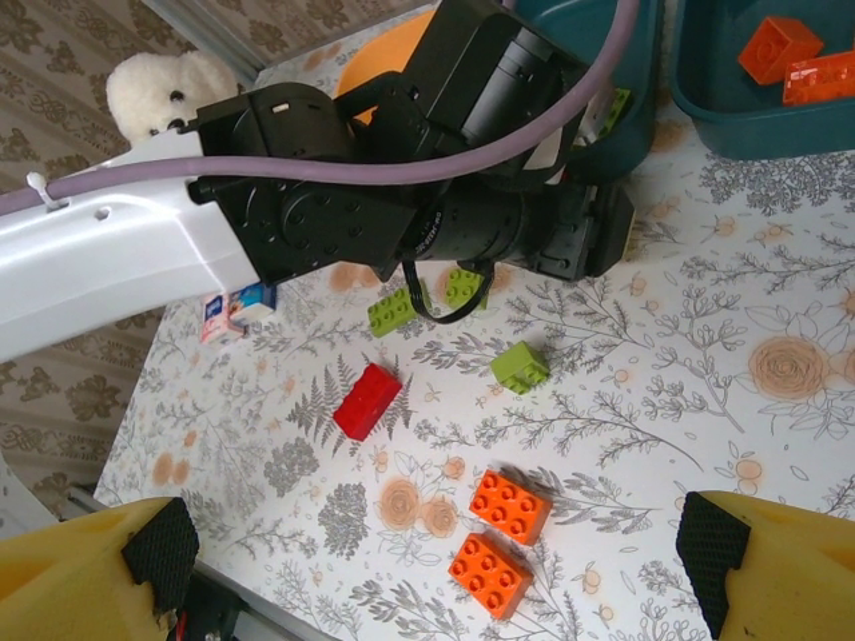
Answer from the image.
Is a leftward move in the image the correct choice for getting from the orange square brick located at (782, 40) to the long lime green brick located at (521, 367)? yes
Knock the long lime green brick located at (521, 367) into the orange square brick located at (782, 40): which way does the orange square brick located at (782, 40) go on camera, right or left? right
